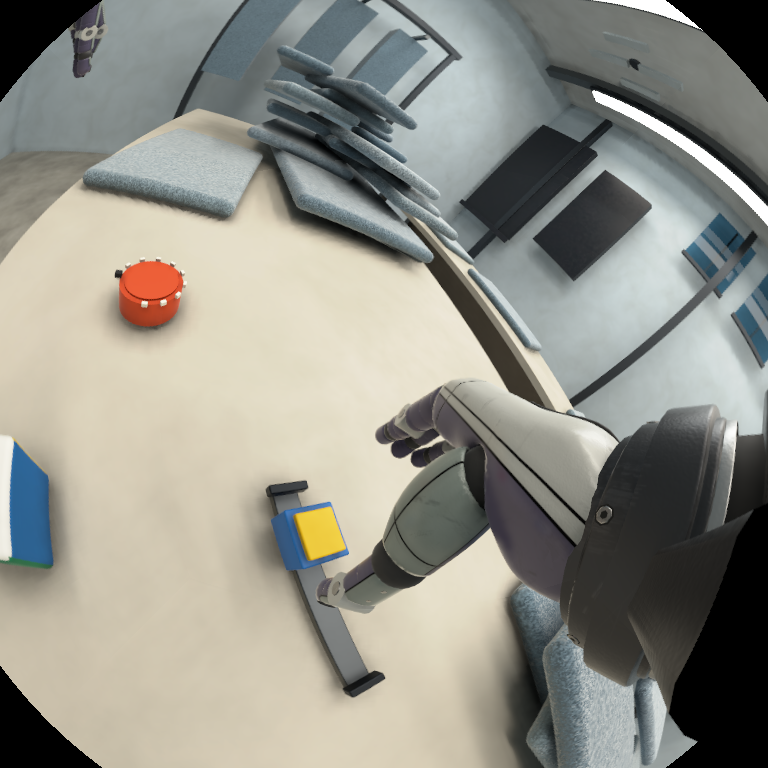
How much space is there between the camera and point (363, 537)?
1.029 feet

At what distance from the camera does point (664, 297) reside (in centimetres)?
202.3

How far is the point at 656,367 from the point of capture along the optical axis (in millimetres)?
2143

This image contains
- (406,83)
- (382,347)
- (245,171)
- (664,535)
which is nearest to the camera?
(664,535)

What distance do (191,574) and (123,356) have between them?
0.824 feet

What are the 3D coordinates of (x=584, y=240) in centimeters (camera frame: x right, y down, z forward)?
(240.3, -172.0, 254.9)

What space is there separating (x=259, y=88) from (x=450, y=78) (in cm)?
229.6

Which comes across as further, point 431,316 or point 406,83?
point 406,83

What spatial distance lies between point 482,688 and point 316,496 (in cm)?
39.9

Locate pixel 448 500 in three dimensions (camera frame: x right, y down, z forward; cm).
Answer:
(1.8, 3.3, 7.5)

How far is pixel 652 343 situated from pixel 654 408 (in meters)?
0.722

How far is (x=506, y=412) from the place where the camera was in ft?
0.266

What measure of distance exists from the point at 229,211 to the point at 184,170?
215mm

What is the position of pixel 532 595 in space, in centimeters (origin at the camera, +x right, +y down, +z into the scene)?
(25.1, 35.8, 34.7)

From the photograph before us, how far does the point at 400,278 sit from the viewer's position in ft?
2.950

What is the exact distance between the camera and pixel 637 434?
4.3cm

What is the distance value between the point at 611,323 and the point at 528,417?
366.9 centimetres

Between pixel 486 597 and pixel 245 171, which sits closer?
pixel 486 597

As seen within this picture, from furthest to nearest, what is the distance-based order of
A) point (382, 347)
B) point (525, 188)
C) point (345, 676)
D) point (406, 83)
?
point (525, 188)
point (406, 83)
point (382, 347)
point (345, 676)

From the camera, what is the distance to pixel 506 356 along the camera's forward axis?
1.947 metres

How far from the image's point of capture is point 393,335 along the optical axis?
0.641 meters

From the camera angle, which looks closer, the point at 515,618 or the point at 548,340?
the point at 515,618

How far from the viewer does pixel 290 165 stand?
0.728 metres
